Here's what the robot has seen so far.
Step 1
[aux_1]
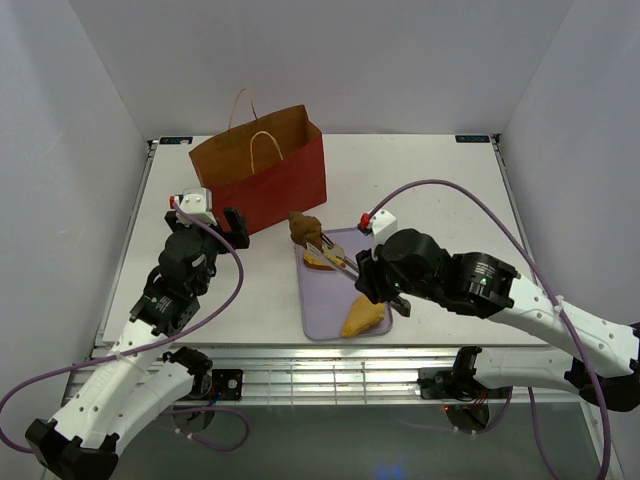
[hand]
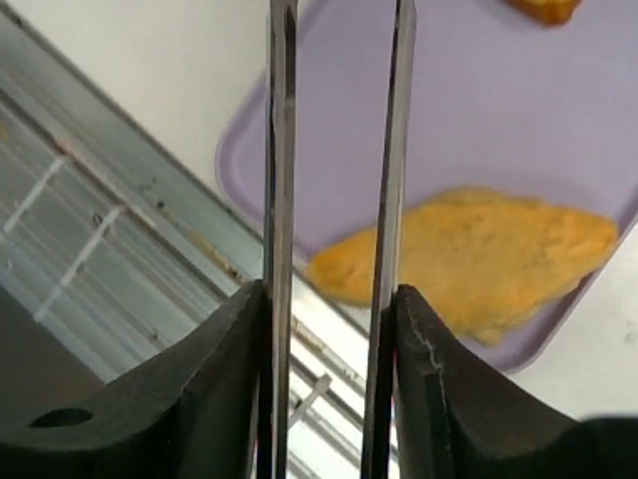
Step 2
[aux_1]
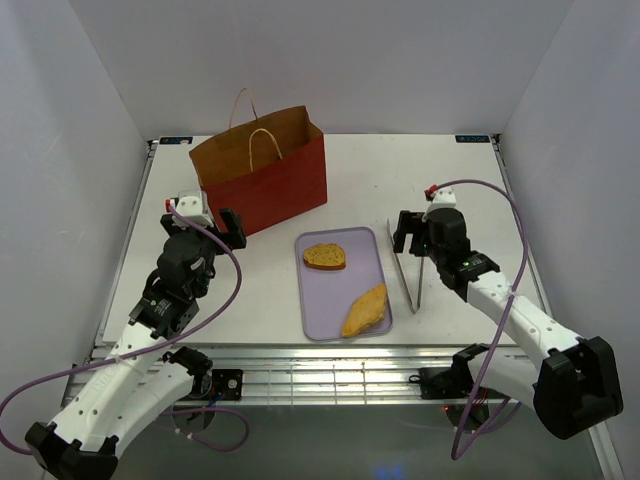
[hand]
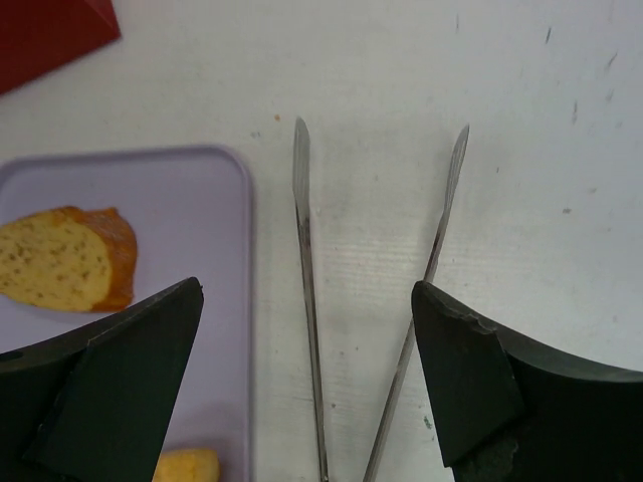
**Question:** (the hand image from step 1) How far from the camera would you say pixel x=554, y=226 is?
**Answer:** Its depth is about 31.7 centimetres.

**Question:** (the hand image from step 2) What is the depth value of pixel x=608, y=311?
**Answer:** 24.6 centimetres from the camera.

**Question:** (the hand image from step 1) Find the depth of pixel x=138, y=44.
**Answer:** Depth: 41.3 centimetres.

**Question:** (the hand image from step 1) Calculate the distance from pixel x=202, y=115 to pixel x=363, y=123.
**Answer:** It's about 10.0 centimetres.

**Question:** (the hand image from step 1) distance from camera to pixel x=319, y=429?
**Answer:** About 40.4 centimetres.

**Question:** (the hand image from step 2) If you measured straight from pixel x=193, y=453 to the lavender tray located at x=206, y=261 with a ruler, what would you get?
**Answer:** About 12.5 centimetres, straight-line.

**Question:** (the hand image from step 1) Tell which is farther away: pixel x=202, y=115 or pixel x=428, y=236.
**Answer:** Pixel x=202, y=115, by depth.

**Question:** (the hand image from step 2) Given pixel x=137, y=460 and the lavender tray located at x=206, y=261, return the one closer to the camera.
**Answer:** Pixel x=137, y=460 is nearer the lens.

